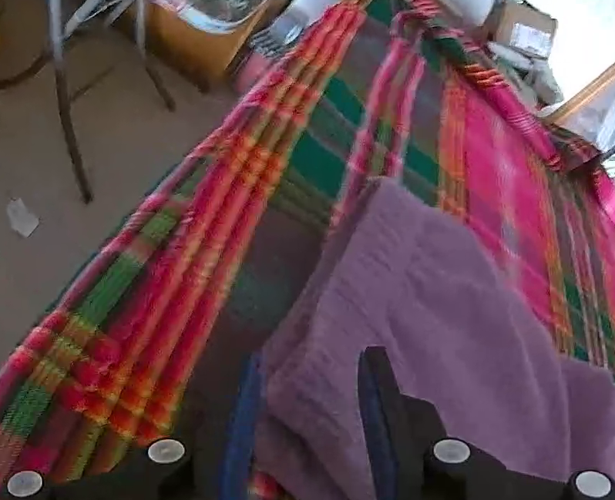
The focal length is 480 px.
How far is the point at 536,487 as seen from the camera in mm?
69

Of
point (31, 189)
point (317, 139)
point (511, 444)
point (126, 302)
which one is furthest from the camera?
point (31, 189)

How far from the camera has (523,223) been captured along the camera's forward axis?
16.14 inches

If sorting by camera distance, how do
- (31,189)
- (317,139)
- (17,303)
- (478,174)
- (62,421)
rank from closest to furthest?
1. (62,421)
2. (317,139)
3. (478,174)
4. (17,303)
5. (31,189)

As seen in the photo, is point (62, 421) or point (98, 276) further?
point (98, 276)

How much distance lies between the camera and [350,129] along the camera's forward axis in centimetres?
31.3

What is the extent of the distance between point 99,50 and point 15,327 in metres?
0.768

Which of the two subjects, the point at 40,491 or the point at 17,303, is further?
the point at 17,303

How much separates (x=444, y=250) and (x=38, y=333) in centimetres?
18.0

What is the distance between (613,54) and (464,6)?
0.566m

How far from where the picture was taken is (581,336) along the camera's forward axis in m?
0.379

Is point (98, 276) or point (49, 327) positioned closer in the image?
point (49, 327)

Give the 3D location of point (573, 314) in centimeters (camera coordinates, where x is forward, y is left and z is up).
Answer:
(38.8, -24.7, -6.2)

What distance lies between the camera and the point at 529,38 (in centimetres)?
125.8

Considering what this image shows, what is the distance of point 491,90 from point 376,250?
0.412 meters

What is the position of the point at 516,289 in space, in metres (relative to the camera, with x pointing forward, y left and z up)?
(0.343, -0.163, -0.031)

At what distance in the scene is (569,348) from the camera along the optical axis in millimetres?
353

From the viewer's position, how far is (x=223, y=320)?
190 millimetres

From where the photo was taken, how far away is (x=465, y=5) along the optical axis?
1383 millimetres

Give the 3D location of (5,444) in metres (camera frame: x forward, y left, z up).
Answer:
(0.122, 0.098, -0.064)

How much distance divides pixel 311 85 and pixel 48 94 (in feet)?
3.058

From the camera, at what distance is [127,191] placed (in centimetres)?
101.2

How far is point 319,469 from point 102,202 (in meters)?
0.934
